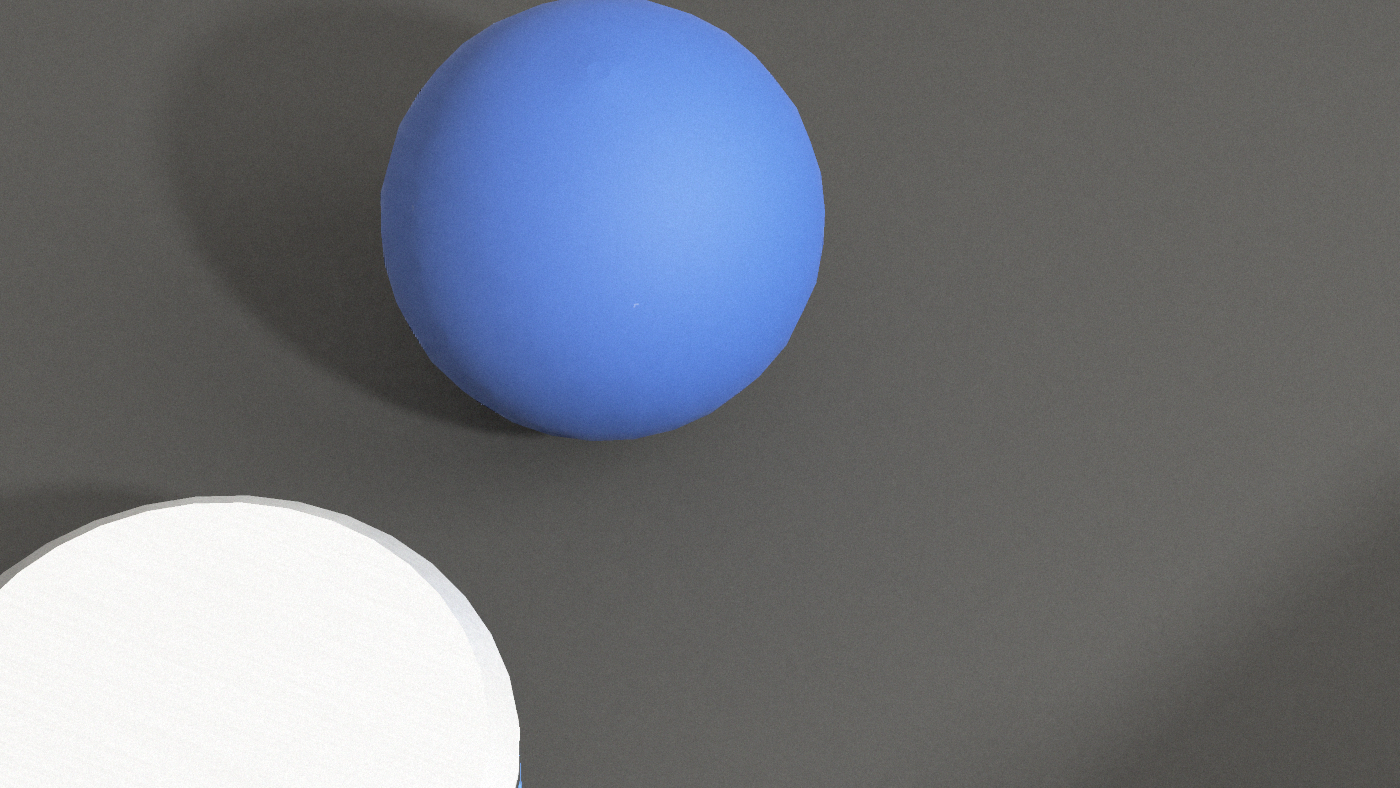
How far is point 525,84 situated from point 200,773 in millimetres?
109

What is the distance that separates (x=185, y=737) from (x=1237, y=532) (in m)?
0.166

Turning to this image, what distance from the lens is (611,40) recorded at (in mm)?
526

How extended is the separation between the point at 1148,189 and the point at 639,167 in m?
0.114

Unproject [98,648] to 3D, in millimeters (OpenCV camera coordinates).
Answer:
(-83, 35, 501)

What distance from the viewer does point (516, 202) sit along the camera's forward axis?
517 millimetres

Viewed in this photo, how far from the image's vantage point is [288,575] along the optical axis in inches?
20.00

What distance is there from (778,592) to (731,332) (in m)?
0.045

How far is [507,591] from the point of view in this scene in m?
0.548

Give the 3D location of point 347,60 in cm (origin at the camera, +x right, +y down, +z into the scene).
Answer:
(-5.9, -5.6, 61.2)

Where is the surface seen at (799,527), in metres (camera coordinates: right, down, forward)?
(0.015, 0.020, 0.556)

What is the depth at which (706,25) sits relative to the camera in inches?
21.21

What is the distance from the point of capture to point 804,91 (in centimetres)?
60.8

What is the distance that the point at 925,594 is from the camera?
54.8 centimetres

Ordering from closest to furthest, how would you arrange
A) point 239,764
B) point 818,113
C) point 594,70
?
point 239,764, point 594,70, point 818,113

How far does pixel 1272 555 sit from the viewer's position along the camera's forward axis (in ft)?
1.814

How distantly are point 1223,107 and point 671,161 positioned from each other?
0.128 m

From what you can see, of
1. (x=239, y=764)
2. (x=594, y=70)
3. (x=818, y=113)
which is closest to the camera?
(x=239, y=764)

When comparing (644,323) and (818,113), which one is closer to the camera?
(644,323)

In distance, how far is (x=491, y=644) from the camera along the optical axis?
50.5cm

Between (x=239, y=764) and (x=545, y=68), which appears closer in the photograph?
(x=239, y=764)
